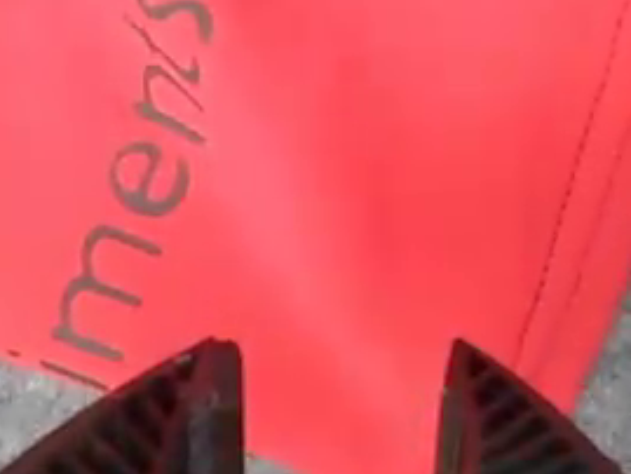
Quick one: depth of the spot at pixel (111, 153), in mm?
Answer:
About 162 mm
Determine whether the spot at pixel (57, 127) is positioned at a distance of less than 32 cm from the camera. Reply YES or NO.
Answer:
YES
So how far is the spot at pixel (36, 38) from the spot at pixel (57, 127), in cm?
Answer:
About 1.4 cm
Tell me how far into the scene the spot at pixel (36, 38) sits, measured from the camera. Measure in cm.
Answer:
About 15.5 cm
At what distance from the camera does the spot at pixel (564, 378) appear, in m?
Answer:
About 0.187 m
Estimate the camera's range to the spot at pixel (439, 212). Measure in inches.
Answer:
About 6.6 in
